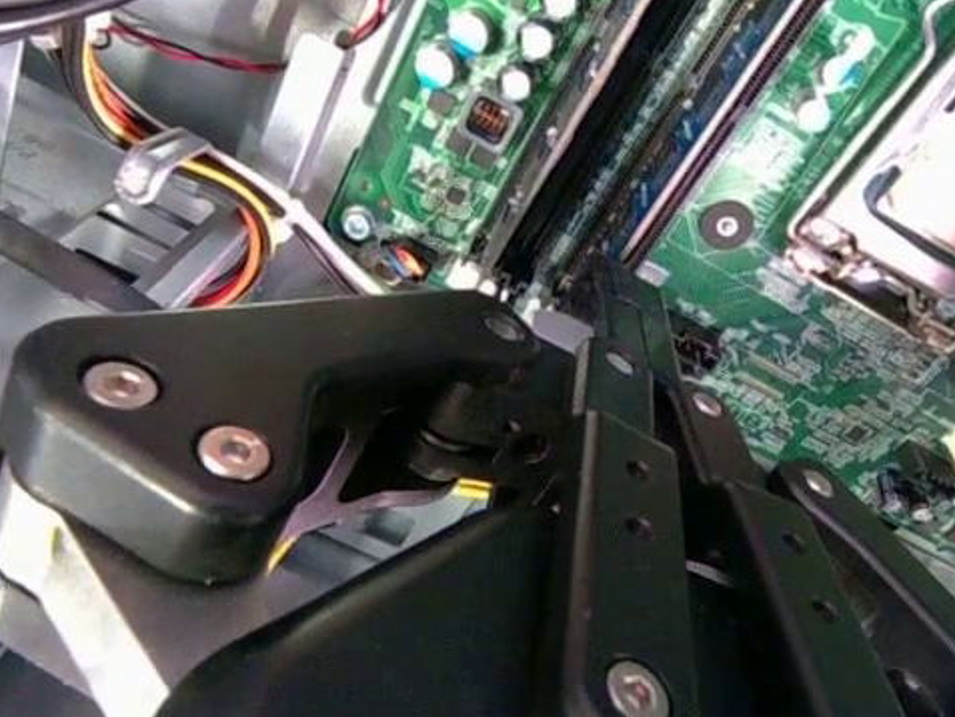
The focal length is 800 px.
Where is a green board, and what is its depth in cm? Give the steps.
Location: (429, 193)
Edge pixels: (426, 7), (578, 94)
Span in pixels = √((578 - 426)² + (94 - 7)²) = 175 px
Real span ≈ 3.6 cm
Depth = focal length × real span / span in pixels = 800 × 3.6 / 175 = 16.5 cm
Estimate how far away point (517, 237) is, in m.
0.18
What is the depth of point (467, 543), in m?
0.08
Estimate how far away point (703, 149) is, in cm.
17.0
